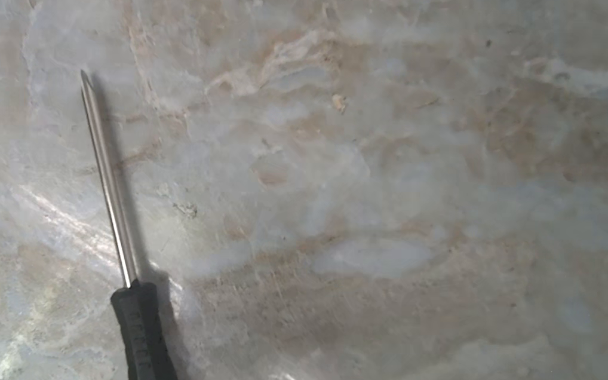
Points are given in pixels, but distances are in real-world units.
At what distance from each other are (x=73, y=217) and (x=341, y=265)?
0.097 metres

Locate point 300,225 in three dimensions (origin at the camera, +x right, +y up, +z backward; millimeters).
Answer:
(-2, -12, -138)

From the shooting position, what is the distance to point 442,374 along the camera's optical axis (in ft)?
0.463

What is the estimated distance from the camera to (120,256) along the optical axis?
13.3 cm

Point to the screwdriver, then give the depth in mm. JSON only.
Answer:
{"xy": [136, 291], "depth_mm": 128}

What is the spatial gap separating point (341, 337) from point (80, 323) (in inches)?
3.72

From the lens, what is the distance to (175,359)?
0.136m

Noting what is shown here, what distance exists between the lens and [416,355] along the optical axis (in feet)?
0.462

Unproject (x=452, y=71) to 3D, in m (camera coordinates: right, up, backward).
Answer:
(0.045, 0.034, -0.139)

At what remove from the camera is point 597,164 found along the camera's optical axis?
143mm

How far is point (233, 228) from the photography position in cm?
13.6

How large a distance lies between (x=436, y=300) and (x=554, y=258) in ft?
0.123

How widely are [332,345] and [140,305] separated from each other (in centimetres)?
6.7

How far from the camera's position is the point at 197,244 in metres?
0.136

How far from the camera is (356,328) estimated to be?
13.9cm
